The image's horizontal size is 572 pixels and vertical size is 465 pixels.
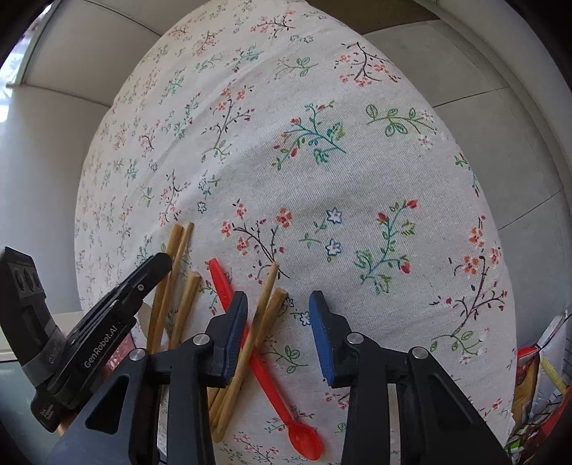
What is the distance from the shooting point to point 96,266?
0.298m

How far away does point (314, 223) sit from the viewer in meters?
0.127

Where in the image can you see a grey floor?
[501, 125]

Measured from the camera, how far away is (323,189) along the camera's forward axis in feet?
0.406

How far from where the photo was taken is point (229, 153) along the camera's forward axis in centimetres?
15.5

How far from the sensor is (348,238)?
118 mm

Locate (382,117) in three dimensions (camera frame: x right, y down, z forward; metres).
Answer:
(0.062, -0.074, 0.105)

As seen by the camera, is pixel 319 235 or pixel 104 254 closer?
pixel 319 235

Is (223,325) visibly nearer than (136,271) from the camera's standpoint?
Yes

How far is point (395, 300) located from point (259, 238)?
0.303 ft

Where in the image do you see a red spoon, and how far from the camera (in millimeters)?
[266,375], 135 millimeters

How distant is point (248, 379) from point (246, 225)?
0.122 m

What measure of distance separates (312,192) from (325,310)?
6.7cm

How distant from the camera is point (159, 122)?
21.0 cm

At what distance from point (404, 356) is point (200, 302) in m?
0.154

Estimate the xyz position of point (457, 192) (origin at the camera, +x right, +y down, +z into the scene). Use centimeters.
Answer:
(9.8, -2.7, 8.9)

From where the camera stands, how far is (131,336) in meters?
0.234

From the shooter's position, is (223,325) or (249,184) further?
(249,184)

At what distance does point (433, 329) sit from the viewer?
0.313ft
